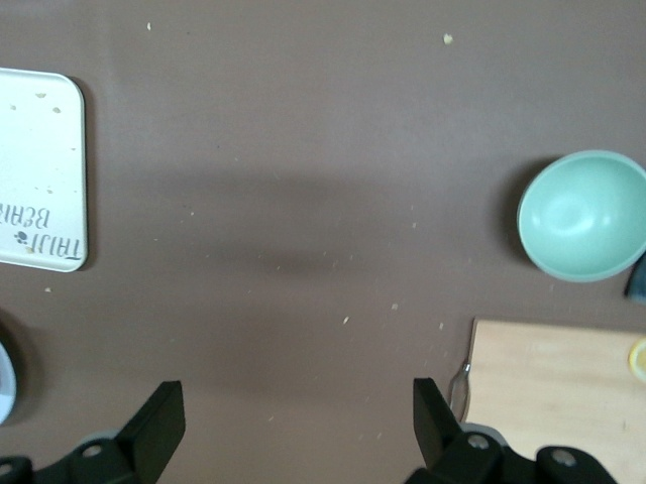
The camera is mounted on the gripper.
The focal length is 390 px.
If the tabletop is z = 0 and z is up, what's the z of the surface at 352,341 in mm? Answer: 0 millimeters.
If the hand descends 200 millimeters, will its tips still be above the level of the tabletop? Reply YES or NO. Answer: YES.
